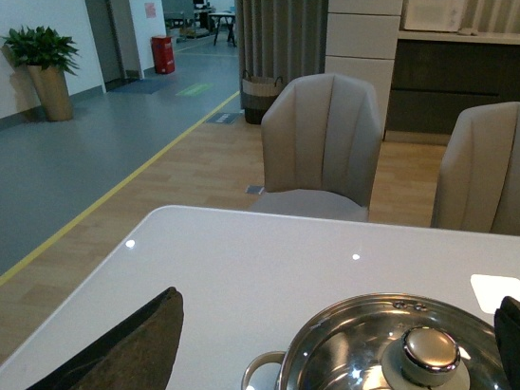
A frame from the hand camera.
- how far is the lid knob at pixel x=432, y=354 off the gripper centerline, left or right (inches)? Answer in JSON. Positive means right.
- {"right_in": 3.5}
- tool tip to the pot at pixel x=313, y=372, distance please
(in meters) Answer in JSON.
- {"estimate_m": 0.288}
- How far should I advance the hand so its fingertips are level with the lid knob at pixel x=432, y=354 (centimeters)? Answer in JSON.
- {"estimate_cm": 12.0}
